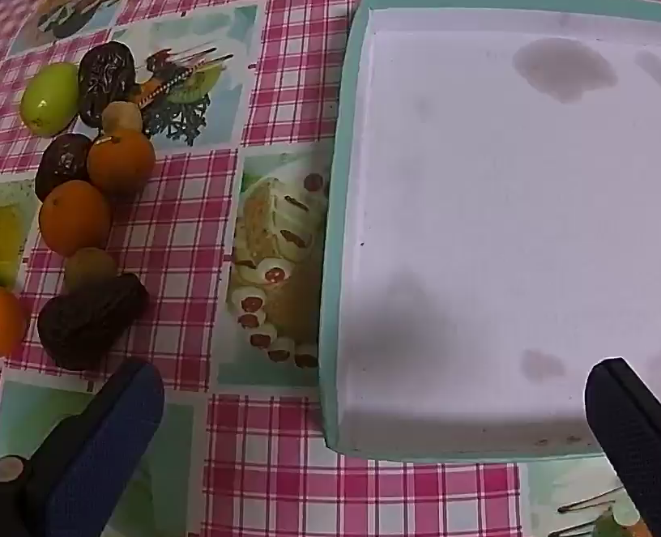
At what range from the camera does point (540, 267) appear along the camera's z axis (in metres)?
0.19

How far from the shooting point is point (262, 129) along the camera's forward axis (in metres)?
0.25

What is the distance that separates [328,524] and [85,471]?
0.393 ft

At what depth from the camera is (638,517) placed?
14.7cm

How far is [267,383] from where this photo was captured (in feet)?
0.65

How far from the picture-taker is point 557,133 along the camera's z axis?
0.713 feet

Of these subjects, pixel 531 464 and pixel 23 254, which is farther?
pixel 23 254

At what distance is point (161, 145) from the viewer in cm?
25.8

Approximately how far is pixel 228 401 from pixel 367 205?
0.338 ft

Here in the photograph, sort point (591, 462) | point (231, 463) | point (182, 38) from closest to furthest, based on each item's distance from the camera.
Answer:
1. point (591, 462)
2. point (231, 463)
3. point (182, 38)

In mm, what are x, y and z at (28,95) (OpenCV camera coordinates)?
(-190, -101, 254)

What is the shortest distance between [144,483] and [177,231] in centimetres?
11.9

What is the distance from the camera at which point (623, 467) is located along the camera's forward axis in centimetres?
7.7

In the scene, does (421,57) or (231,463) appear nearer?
(231,463)

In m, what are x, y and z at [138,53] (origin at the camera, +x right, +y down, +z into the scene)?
(-0.132, -0.141, 0.295)

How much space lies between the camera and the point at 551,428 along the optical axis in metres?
0.17

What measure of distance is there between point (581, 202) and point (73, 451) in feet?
0.69

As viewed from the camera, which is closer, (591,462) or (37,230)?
(591,462)

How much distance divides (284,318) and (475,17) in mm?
192

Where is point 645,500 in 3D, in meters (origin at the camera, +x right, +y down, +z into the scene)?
(0.054, 0.043, 0.068)

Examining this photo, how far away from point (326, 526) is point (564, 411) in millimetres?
99

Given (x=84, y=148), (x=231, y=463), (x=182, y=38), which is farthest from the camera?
(x=182, y=38)

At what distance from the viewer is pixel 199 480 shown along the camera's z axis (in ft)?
0.60
